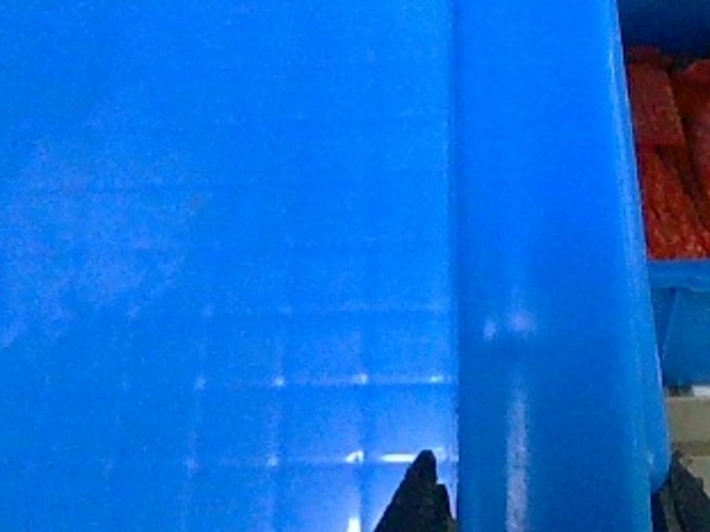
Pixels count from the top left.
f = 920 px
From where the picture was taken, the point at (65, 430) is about 0.253 metres away.
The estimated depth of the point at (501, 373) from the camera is 0.079 metres.
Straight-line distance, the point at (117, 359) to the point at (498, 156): 0.191 metres.
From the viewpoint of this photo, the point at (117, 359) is 0.260 metres away.
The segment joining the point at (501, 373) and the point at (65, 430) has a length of 0.198 metres.
